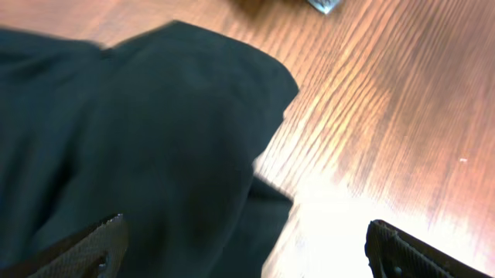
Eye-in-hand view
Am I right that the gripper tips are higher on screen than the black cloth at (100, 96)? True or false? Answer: False.
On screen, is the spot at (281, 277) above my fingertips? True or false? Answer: False.
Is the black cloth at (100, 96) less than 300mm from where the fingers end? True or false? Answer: True.
